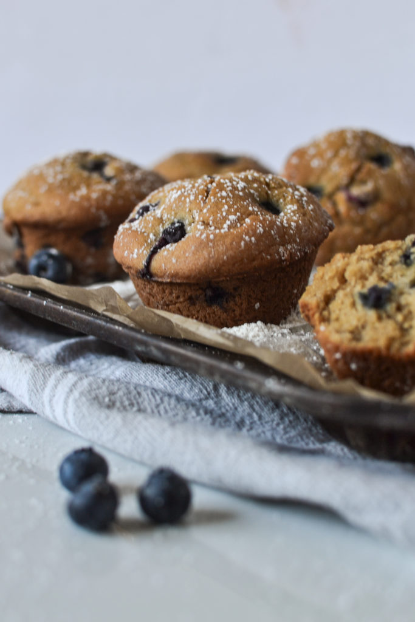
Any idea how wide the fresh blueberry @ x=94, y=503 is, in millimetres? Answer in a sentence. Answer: The real-world width of the fresh blueberry @ x=94, y=503 is close to 14 millimetres.
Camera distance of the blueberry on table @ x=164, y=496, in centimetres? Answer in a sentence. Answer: The distance from the camera to the blueberry on table @ x=164, y=496 is 25.0 centimetres.
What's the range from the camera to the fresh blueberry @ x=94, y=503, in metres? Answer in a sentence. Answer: The depth of the fresh blueberry @ x=94, y=503 is 0.250 metres.
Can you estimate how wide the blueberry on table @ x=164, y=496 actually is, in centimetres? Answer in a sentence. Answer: The real width of the blueberry on table @ x=164, y=496 is roughly 1.5 centimetres.
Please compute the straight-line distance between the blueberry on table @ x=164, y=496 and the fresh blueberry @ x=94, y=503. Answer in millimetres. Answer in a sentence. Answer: The 3D distance between the blueberry on table @ x=164, y=496 and the fresh blueberry @ x=94, y=503 comes to 19 millimetres.
